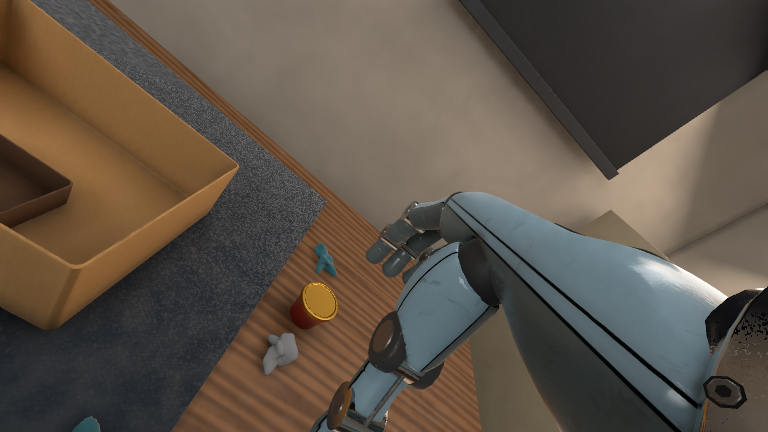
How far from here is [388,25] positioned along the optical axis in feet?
4.05

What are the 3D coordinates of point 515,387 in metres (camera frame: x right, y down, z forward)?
(0.520, 0.679, 1.184)

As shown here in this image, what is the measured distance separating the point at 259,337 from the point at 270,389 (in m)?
0.09

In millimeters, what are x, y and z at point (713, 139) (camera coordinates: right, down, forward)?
(1407, -327, 1277)

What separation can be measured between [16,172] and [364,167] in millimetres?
1214

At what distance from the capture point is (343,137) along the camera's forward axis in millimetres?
1483

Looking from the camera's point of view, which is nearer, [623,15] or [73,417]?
[73,417]

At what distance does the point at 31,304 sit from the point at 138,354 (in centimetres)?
12.5

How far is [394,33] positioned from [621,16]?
0.82 meters

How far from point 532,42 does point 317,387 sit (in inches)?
51.71

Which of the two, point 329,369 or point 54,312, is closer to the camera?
point 54,312

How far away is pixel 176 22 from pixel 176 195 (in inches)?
48.68

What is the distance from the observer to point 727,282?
1.29 m

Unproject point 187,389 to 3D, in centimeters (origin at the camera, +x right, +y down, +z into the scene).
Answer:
(-26.6, 23.5, 40.5)

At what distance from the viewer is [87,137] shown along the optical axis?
52.6cm

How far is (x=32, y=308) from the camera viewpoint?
0.33m

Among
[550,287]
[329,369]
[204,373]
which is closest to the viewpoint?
[550,287]

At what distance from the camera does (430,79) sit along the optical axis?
1310 mm

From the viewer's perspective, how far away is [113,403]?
0.35m

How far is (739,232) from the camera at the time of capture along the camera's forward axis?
1.38 m

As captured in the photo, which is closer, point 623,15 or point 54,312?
point 54,312

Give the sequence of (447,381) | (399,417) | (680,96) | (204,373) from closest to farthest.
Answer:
(204,373) < (399,417) < (447,381) < (680,96)

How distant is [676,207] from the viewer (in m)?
1.43
